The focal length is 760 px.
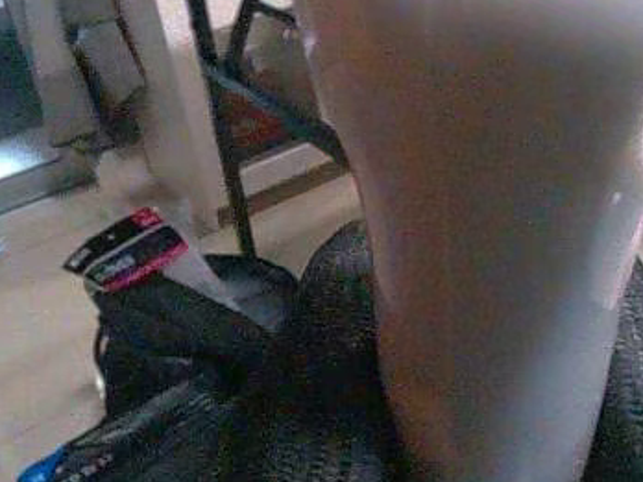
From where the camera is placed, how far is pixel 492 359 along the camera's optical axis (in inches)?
2.12

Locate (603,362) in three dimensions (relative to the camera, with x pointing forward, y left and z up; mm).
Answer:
(57, -22, -10)

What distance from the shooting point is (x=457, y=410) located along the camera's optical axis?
57 mm

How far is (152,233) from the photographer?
89.3 centimetres

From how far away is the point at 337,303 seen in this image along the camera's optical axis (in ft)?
0.230

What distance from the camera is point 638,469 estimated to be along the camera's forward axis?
0.057m

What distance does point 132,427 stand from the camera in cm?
78.3

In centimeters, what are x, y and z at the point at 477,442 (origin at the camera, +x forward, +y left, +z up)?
(5.8, -1.2, -1.5)

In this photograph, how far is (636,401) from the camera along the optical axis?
5.9 centimetres

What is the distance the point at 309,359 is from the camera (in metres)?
0.066

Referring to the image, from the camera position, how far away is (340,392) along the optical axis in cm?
6.3
